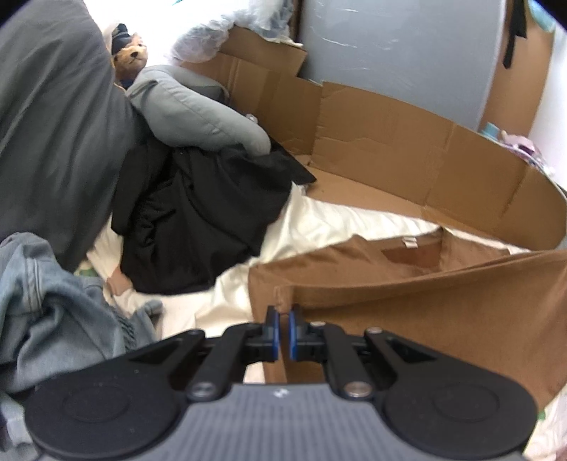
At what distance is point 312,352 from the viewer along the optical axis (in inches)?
3.92

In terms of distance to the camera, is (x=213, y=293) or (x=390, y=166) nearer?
(x=213, y=293)

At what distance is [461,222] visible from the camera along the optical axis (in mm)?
539

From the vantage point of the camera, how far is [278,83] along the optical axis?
0.491 metres

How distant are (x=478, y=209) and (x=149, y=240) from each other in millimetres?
682

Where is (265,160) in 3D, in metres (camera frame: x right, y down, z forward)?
(-0.025, -0.129, 0.369)

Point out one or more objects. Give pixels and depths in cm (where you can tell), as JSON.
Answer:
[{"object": "cardboard", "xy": [389, 124], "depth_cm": 48.6}, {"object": "grey neck pillow", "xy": [198, 114], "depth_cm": 33.0}, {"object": "white sheet", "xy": [340, 220], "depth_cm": 44.9}, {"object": "black garment", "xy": [198, 220], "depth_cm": 32.4}, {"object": "brown shirt", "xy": [443, 312]}]

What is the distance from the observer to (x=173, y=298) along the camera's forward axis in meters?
0.300

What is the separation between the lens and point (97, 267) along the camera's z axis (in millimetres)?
318

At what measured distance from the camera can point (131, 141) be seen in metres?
0.333

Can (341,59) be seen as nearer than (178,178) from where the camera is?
No

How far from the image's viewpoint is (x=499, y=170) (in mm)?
419

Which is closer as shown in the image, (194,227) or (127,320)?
(127,320)

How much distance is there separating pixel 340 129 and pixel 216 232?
390 millimetres

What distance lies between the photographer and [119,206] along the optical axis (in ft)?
1.039

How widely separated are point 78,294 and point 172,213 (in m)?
0.201

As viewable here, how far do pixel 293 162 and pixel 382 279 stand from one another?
320 millimetres

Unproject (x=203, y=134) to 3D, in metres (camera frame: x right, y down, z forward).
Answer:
(-0.115, -0.167, 0.348)
